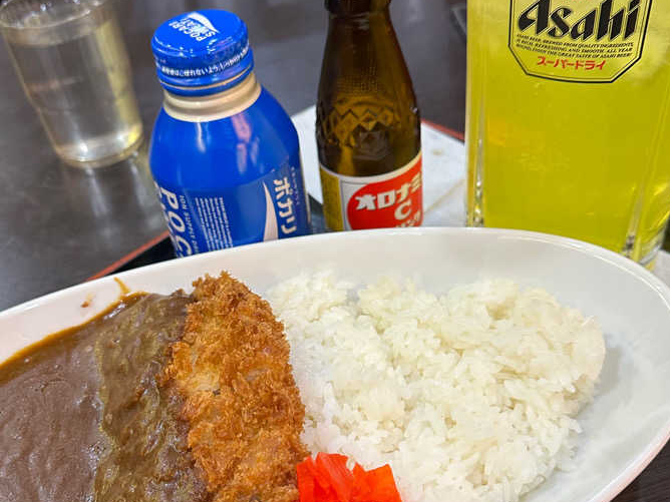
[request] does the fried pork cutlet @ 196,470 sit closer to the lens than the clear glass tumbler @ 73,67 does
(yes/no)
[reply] yes
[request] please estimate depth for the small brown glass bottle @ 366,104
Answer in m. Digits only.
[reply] 0.456
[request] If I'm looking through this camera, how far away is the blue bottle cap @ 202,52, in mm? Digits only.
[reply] 408
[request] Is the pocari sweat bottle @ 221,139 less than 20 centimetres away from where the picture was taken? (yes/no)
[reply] no
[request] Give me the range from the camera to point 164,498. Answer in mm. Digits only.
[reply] 361
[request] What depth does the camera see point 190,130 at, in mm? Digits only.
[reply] 429
